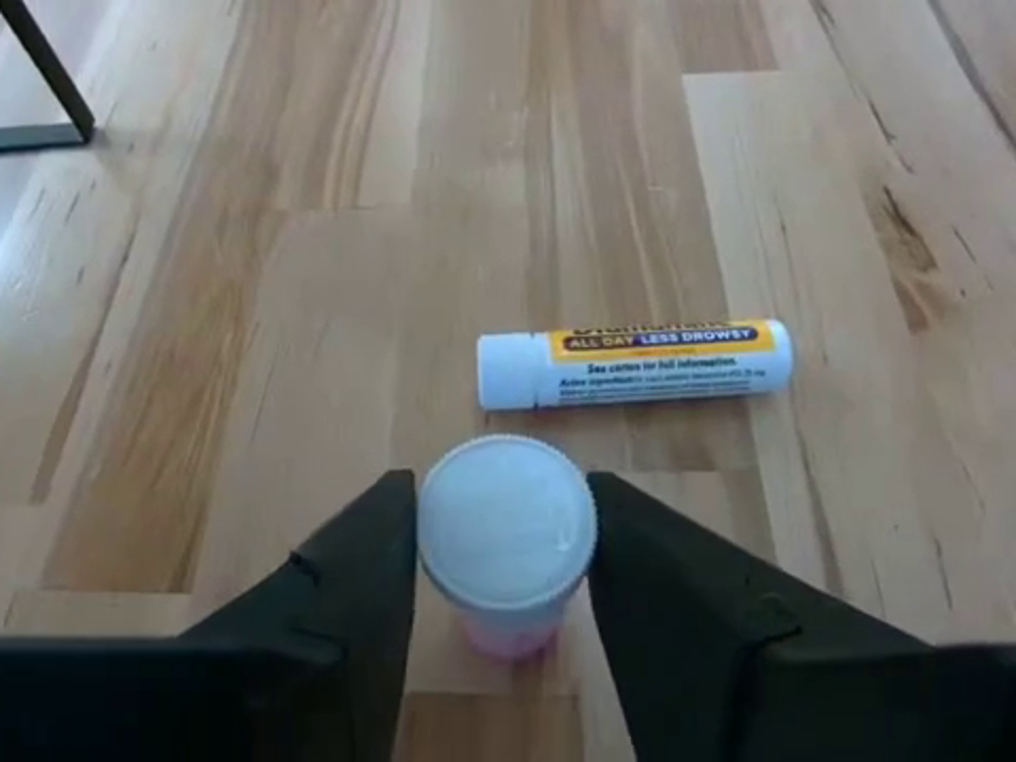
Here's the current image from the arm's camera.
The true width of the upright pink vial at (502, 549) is 25 mm.
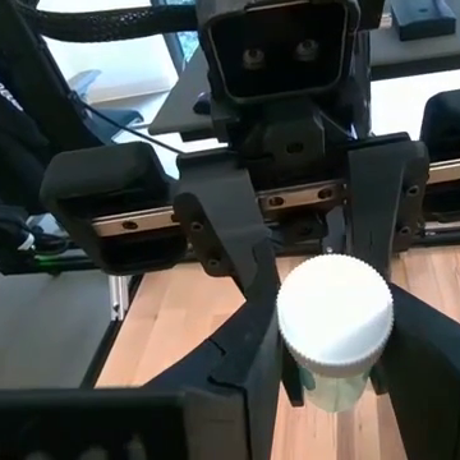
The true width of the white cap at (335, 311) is 24 mm.
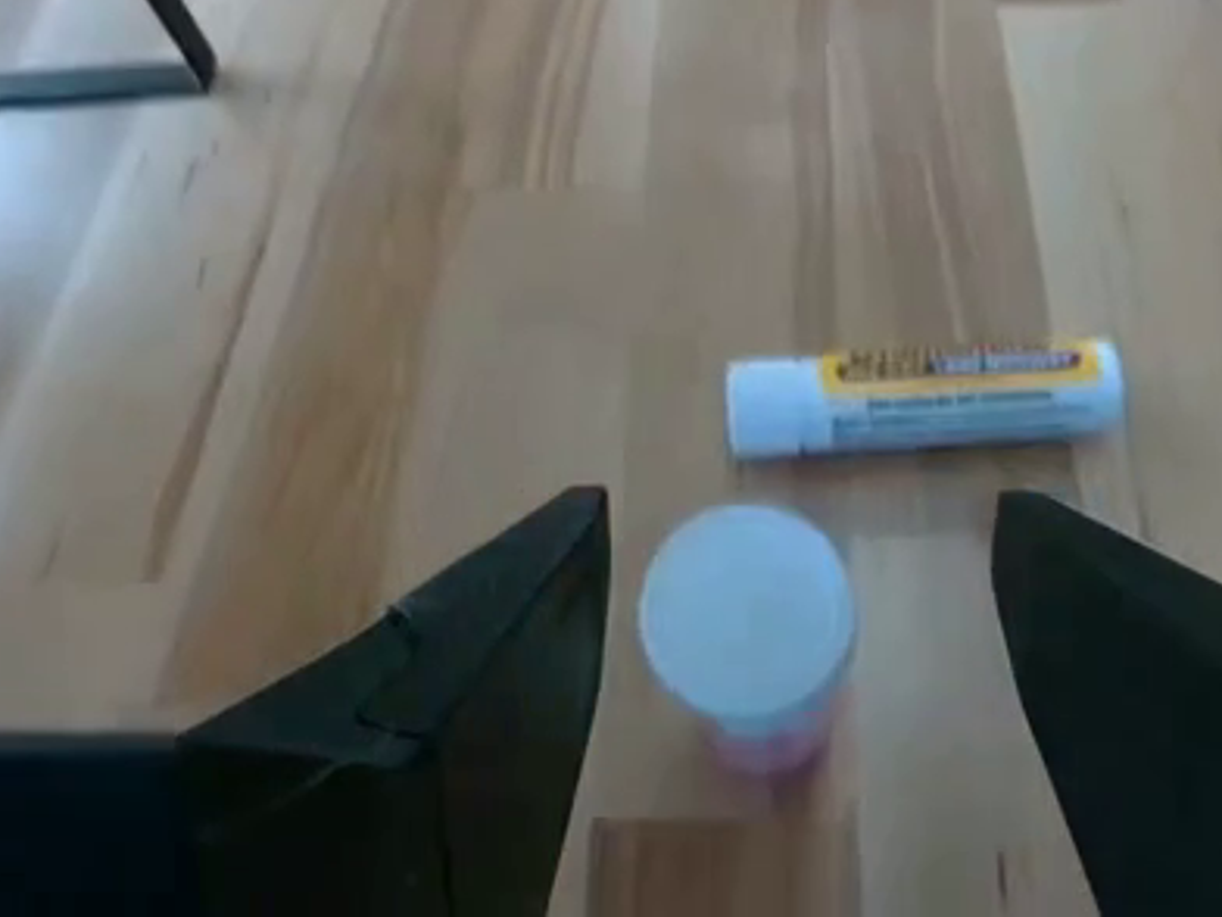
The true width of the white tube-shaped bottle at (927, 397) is 18 mm.
